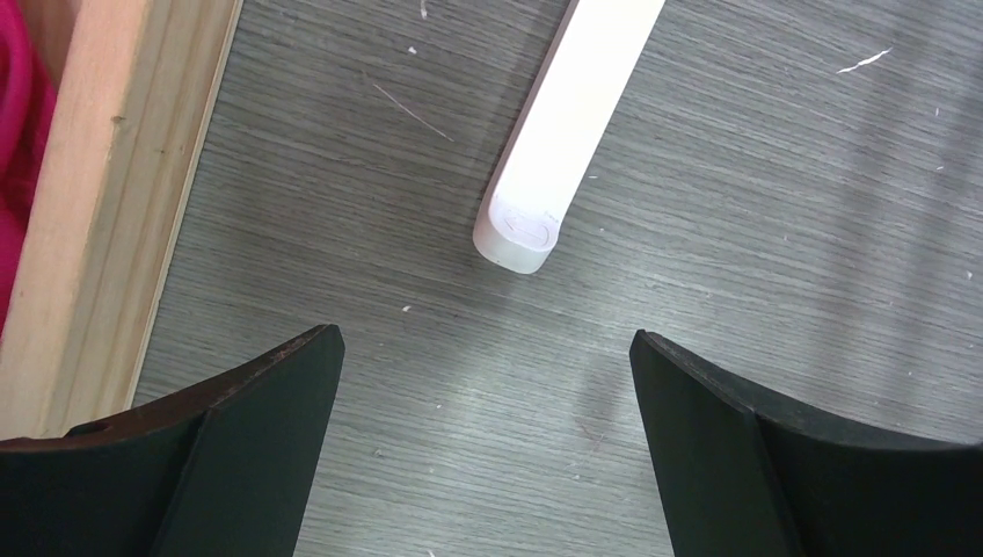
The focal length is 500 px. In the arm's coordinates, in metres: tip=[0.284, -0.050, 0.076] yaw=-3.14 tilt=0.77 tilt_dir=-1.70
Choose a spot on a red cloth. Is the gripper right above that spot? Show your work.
Red cloth: pixel (26, 86)
Where the gripper would land: (466, 308)
Offset right in the image ≈ -0.141 m
Offset up in the image ≈ 0.077 m
Image right, in the arm's axes = (cos(yaw), sin(yaw)) = (cos(-3.14), sin(-3.14)) = (-1.000, -0.002)
Image up, in the arm's axes = (-sin(yaw), cos(yaw)) = (0.002, -1.000)
Move = offset right * image right + offset up * image up = -0.141 * (-1.000, -0.002) + 0.077 * (0.002, -1.000) = (0.141, -0.077) m
Target = tip + move = (0.284, -0.050) + (0.141, -0.077) = (0.425, -0.127) m
Length of the move = sqrt(0.141^2 + (-0.077)^2) = 0.161 m
Lined up (within 0.02 m)? 0.161 >= 0.02, so no
